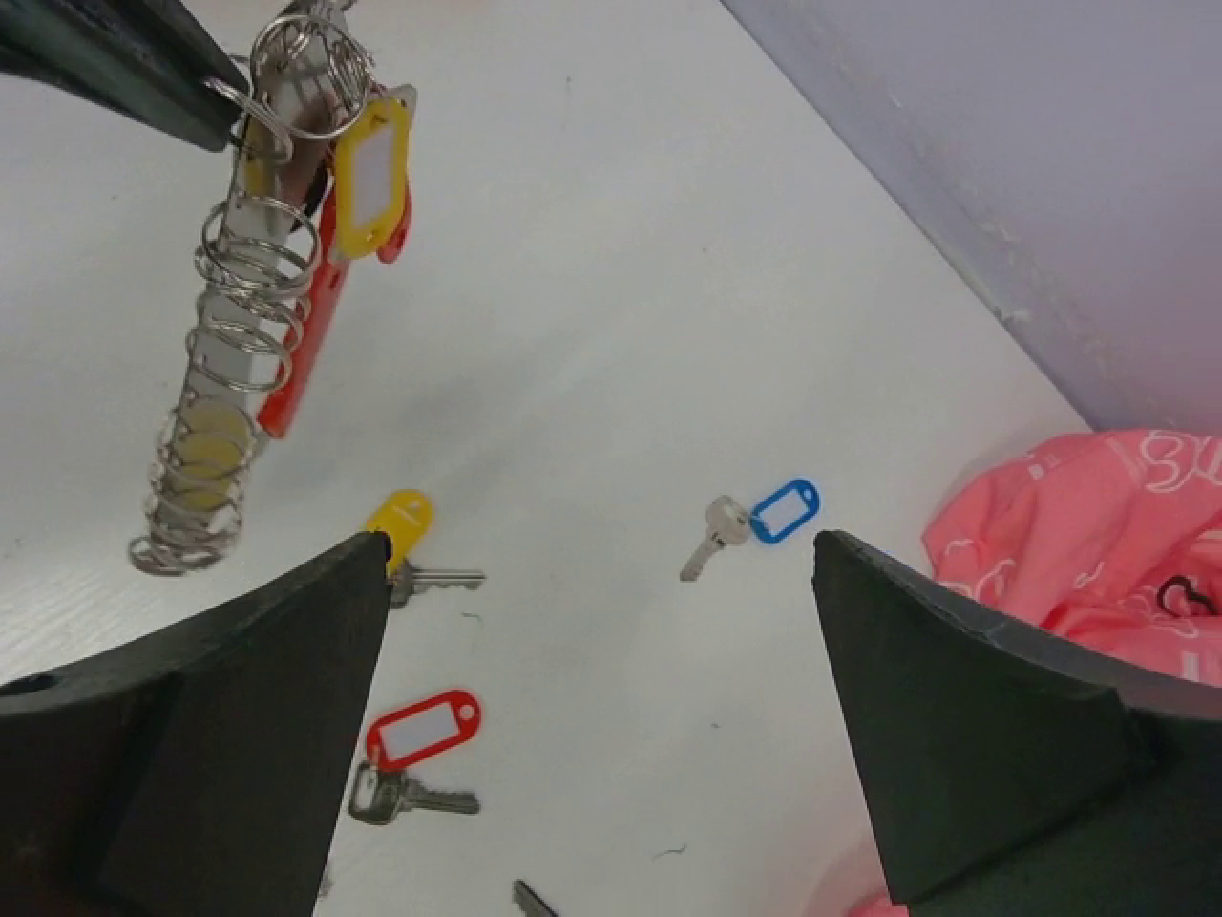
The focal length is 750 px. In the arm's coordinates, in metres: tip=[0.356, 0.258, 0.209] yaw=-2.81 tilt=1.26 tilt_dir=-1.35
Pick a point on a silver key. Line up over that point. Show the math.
Silver key: pixel (728, 520)
Going straight down, the gripper lands at: (457, 645)
Offset right in the image ~ 0.133 m
Offset up in the image ~ 0.068 m
Image right, in the arm's axes = (cos(yaw), sin(yaw)) = (cos(-2.81), sin(-2.81)) = (-0.946, -0.326)
Image up, in the arm's axes = (-sin(yaw), cos(yaw)) = (0.326, -0.946)
Move = offset right * image right + offset up * image up = 0.133 * (-0.946, -0.326) + 0.068 * (0.326, -0.946) = (-0.104, -0.108) m
Target = tip + move = (0.356, 0.258) + (-0.104, -0.108) = (0.252, 0.150) m
Distance to move = sqrt((-0.104)**2 + (-0.108)**2) = 0.150 m
Lined up before the move (within 0.02 m)? 0.150 >= 0.02, so no
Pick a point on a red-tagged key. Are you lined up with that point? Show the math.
Red-tagged key: pixel (422, 730)
Going straight down, the gripper lands at: (457, 645)
Offset right in the image ~ -0.012 m
Offset up in the image ~ -0.035 m
Image right, in the arm's axes = (cos(yaw), sin(yaw)) = (cos(-2.81), sin(-2.81)) = (-0.946, -0.326)
Image up, in the arm's axes = (-sin(yaw), cos(yaw)) = (0.326, -0.946)
Move = offset right * image right + offset up * image up = -0.012 * (-0.946, -0.326) + (-0.035) * (0.326, -0.946) = (0.000, 0.037) m
Target = tip + move = (0.356, 0.258) + (0.000, 0.037) = (0.356, 0.295) m
Distance to move = sqrt(0.000**2 + 0.037**2) = 0.037 m
Lined up (within 0.02 m)? 0.037 >= 0.02, so no
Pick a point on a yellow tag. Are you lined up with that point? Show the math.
Yellow tag: pixel (405, 516)
Going straight down, the gripper lands at: (457, 645)
Offset right in the image ~ -0.028 m
Offset up in the image ~ 0.055 m
Image right, in the arm's axes = (cos(yaw), sin(yaw)) = (cos(-2.81), sin(-2.81)) = (-0.946, -0.326)
Image up, in the arm's axes = (-sin(yaw), cos(yaw)) = (0.326, -0.946)
Move = offset right * image right + offset up * image up = -0.028 * (-0.946, -0.326) + 0.055 * (0.326, -0.946) = (0.044, -0.043) m
Target = tip + move = (0.356, 0.258) + (0.044, -0.043) = (0.400, 0.215) m
Distance to move = sqrt(0.044**2 + (-0.043)**2) = 0.062 m
Lined up (within 0.02 m)? 0.062 >= 0.02, so no
